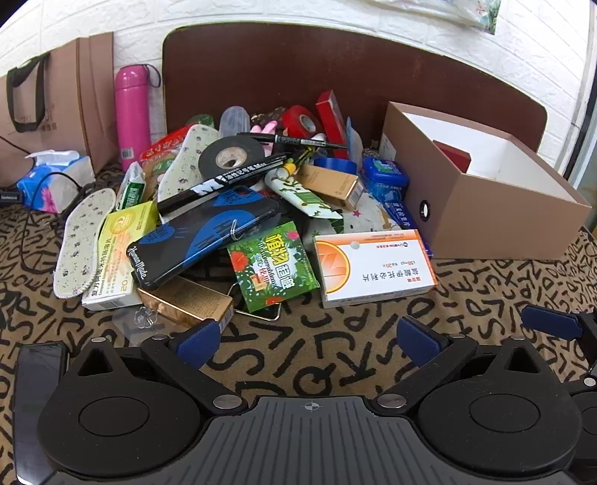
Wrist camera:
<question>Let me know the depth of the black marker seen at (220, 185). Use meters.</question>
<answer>around 0.272 m</answer>
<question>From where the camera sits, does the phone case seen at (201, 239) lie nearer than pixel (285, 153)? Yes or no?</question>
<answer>yes</answer>
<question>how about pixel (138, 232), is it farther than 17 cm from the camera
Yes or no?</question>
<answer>yes</answer>
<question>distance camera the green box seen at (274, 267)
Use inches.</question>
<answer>around 8.9 in</answer>
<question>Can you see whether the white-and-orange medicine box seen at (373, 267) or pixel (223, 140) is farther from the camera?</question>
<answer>pixel (223, 140)</answer>
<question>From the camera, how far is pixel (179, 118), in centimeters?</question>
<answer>around 45.1 cm</answer>
